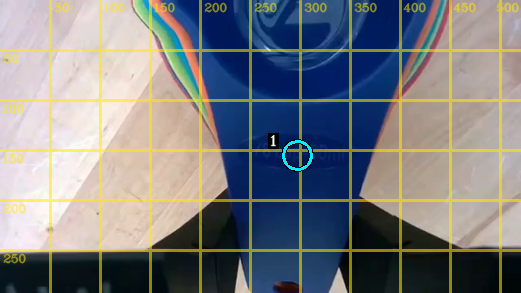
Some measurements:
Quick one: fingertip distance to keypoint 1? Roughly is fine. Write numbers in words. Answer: two inches
